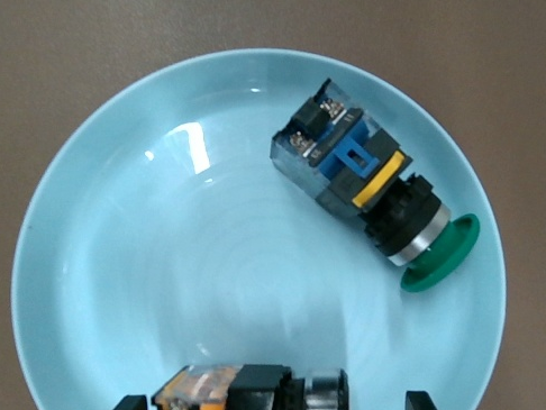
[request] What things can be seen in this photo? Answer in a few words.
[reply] A light blue plate, two push-button switches, a brown surface, black gripper tips
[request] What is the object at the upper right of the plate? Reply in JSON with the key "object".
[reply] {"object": "push-button switch"}
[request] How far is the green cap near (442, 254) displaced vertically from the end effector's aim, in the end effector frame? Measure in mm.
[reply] 57 up
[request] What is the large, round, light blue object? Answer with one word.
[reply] Plate
